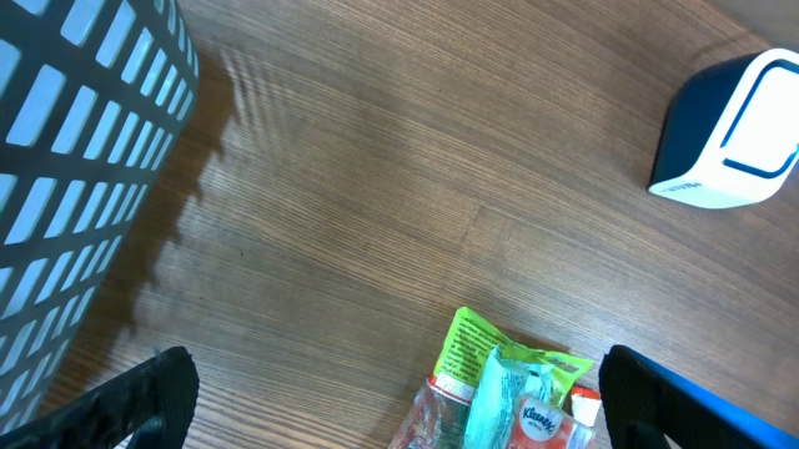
[request] how far forward along the gripper's pointing direction is the green packet seen at 472,338 relative to the finger tips
[reply] ~19 cm
[request] distance from fingertips to the white barcode scanner seen at 725,161?
[reply] ~36 cm
[request] How far should the hand move laterally to line up with the green packet seen at 472,338?
[reply] 6 cm to the right
